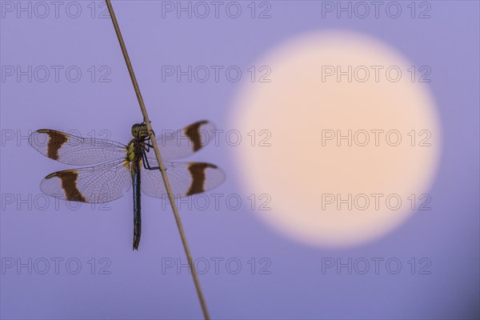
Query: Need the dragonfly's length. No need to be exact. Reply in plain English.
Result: At its longest, the dragonfly measures roughly 0.05 meters.
